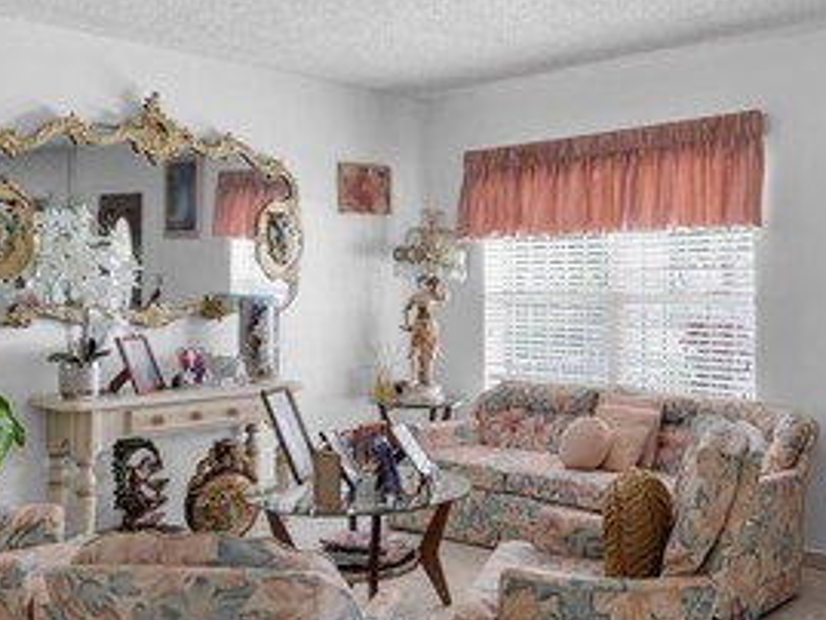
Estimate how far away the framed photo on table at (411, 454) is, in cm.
358.9
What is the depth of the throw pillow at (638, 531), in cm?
279.9
